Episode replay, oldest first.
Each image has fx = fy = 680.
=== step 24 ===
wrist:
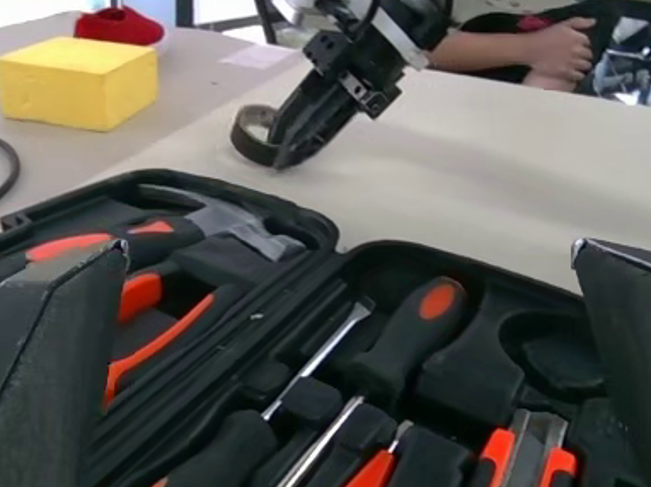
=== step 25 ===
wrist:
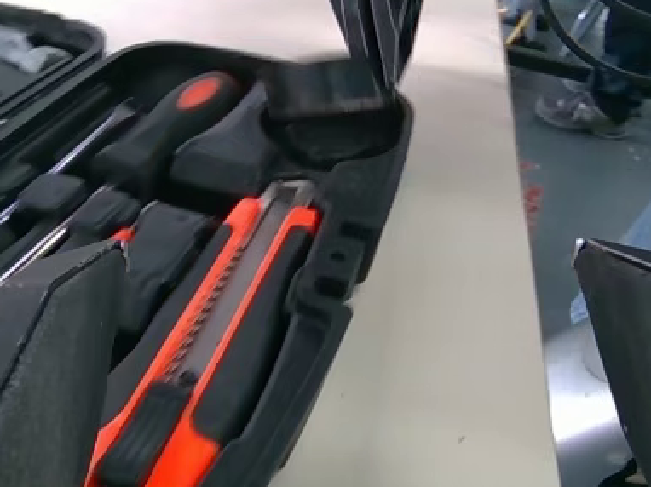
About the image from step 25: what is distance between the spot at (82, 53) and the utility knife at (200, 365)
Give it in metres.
0.204 meters
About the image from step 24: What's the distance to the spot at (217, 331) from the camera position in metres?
0.259 meters
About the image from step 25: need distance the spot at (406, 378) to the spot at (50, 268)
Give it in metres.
0.139 meters
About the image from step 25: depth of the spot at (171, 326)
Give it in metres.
0.186 meters
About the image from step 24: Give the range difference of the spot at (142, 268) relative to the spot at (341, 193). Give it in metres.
-0.145 meters
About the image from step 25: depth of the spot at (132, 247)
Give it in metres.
0.204 meters
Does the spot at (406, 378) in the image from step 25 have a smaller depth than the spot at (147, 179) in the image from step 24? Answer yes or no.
Yes
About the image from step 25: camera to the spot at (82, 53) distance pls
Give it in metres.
0.315 meters
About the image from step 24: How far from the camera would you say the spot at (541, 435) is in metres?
0.242 meters
